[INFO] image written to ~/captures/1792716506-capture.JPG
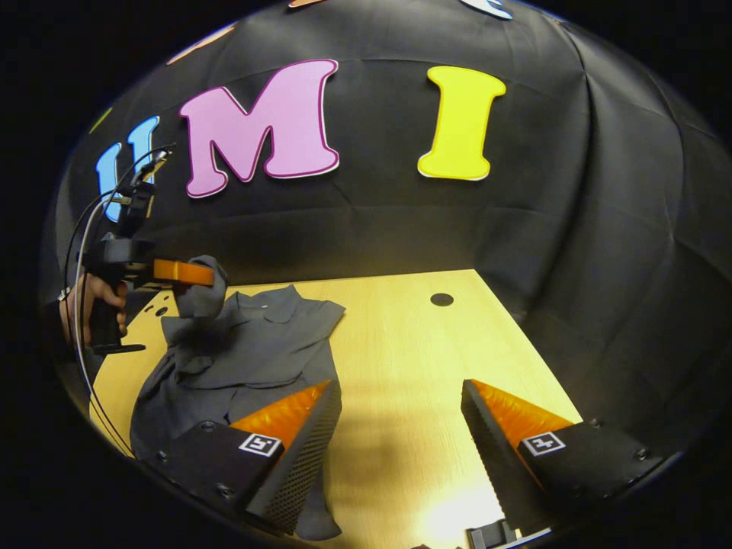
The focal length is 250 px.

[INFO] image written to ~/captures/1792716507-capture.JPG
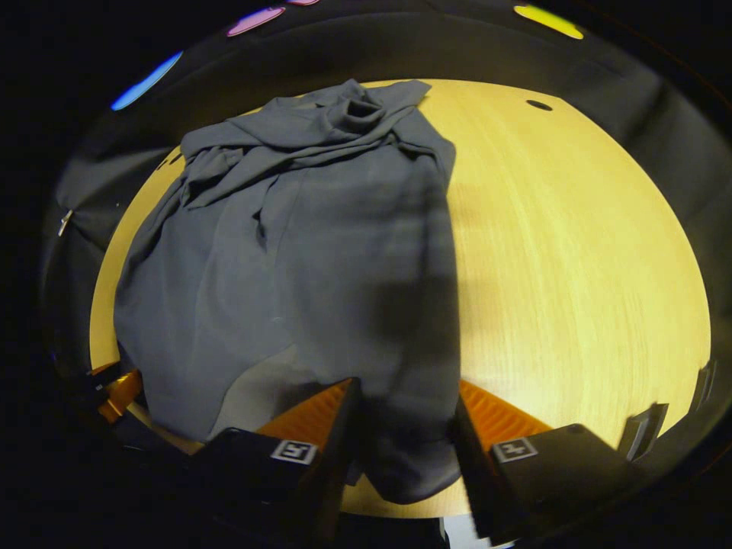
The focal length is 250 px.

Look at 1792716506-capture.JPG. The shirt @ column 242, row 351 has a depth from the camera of 390 mm.
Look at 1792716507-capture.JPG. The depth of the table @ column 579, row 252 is 140 mm.
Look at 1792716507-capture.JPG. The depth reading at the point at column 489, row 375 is 123 mm.
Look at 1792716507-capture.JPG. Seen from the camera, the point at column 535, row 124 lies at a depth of 224 mm.
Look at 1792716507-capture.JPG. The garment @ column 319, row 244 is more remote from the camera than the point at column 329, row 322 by 24 mm.
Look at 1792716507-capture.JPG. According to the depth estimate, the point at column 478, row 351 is 131 mm from the camera.
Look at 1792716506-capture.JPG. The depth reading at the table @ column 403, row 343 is 402 mm.
